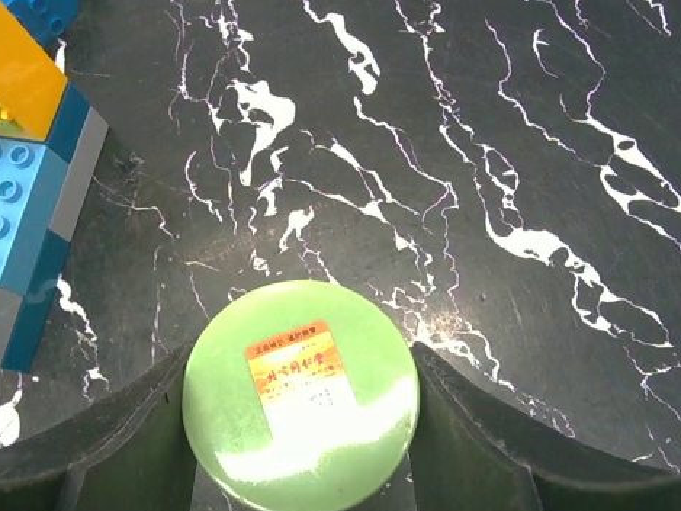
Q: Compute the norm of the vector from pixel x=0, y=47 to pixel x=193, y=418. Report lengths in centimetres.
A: They're about 17.2 cm apart.
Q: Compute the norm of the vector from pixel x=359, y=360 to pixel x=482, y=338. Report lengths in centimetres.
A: They're about 13.7 cm apart.
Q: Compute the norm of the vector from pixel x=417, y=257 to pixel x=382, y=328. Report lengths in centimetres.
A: They're about 13.7 cm apart.
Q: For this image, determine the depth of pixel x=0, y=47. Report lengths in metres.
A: About 0.205 m from the camera.
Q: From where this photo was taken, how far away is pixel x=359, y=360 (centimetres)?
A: It's 11.6 cm away.
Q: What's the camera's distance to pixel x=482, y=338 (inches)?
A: Looks like 9.5 in.
